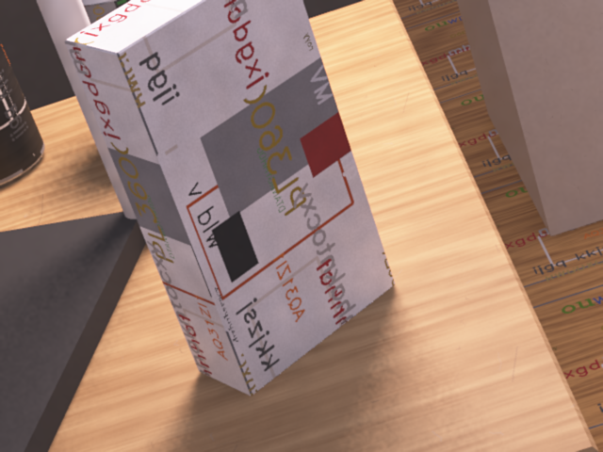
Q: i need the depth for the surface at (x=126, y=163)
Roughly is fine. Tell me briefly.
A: The surface at (x=126, y=163) sits about 73 centimetres away.
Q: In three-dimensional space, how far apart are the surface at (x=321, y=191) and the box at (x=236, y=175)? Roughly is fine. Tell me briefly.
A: About 5 centimetres, straight-line.
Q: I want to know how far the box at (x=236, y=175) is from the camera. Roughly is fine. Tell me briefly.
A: About 74 centimetres from the camera.
